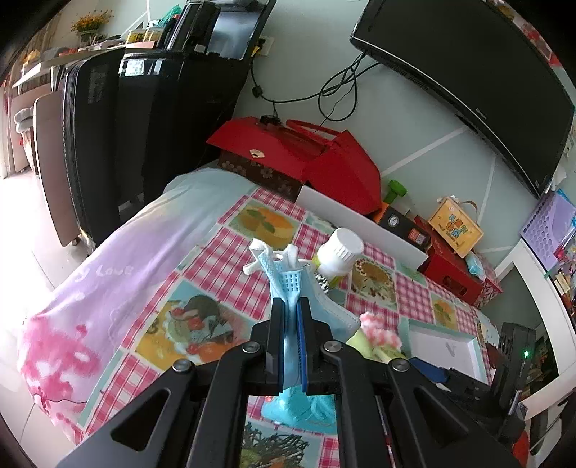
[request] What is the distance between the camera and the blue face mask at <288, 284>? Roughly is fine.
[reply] 13 cm
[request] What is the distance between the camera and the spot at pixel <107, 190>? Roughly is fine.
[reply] 42 cm
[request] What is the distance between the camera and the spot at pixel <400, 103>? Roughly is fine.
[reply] 56 cm
